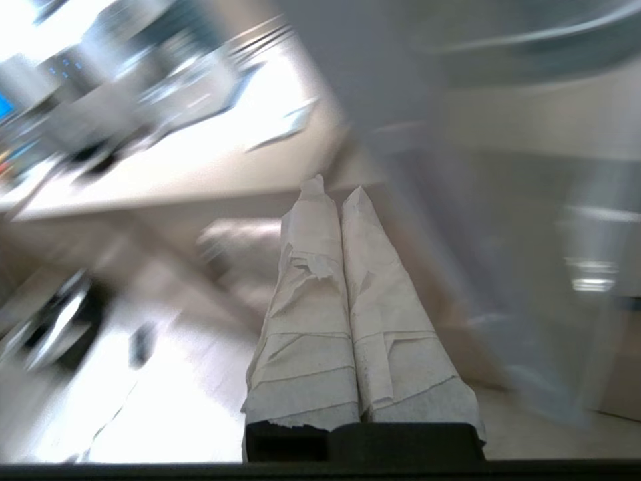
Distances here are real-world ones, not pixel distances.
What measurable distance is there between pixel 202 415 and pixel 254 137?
4.410 ft

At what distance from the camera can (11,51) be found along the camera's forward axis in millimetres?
1206

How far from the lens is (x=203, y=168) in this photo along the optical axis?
1.003 m

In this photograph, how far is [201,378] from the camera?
194.4cm

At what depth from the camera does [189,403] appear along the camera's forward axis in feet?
6.223

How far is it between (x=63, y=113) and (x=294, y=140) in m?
0.960

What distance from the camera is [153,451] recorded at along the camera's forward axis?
1.859 m

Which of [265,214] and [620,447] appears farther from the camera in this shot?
[620,447]

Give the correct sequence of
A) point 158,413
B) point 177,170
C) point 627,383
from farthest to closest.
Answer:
point 158,413 > point 177,170 > point 627,383

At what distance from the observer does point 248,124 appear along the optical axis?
1.017m

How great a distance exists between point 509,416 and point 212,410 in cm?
116.5

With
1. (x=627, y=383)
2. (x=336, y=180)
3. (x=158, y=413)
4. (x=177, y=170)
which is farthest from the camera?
(x=158, y=413)

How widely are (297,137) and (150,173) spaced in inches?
20.76

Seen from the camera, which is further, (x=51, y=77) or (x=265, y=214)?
(x=51, y=77)

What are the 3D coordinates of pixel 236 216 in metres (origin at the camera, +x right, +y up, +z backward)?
(-0.171, 0.049, -0.861)

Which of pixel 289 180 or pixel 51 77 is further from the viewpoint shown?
pixel 51 77

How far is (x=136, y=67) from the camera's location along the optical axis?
3.832ft

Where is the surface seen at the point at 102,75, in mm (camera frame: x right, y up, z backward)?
(-620, 468, -1194)

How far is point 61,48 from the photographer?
1.150 meters

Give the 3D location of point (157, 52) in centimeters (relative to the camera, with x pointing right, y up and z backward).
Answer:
(-43.5, 49.8, -112.6)

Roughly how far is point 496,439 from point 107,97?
1.464 metres

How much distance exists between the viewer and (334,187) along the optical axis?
67.8 cm

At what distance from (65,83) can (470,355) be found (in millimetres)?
1331
